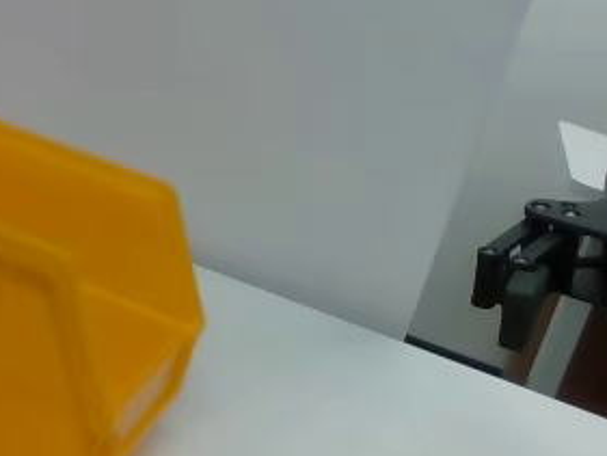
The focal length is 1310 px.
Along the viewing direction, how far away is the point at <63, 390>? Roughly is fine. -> I'd estimate 51 cm.
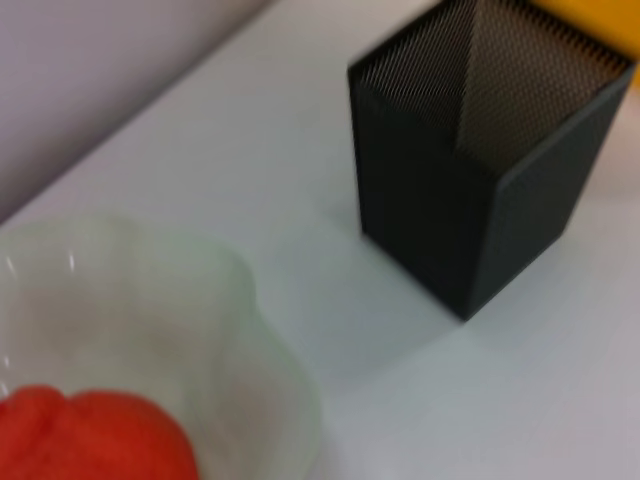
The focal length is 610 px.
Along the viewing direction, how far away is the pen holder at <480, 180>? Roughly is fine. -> I'd estimate 20 cm.
